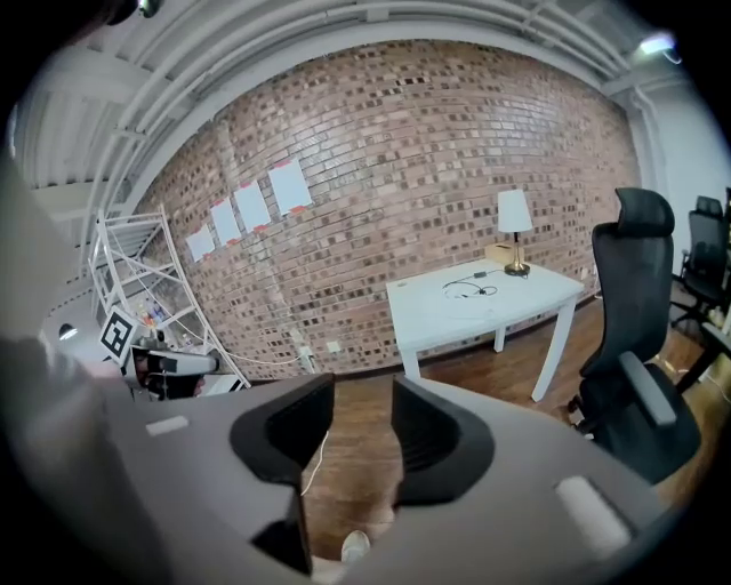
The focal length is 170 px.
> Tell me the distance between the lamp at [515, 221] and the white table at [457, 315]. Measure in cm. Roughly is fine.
Around 50 centimetres.
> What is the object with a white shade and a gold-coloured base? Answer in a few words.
A table lamp
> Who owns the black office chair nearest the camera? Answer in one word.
Unknown
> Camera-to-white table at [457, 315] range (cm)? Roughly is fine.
54 centimetres.
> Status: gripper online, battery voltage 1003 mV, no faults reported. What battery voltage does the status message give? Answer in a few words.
1003 mV
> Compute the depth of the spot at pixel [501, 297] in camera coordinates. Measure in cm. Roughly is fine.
Estimated at 54 centimetres.
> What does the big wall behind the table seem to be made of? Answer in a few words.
Brick
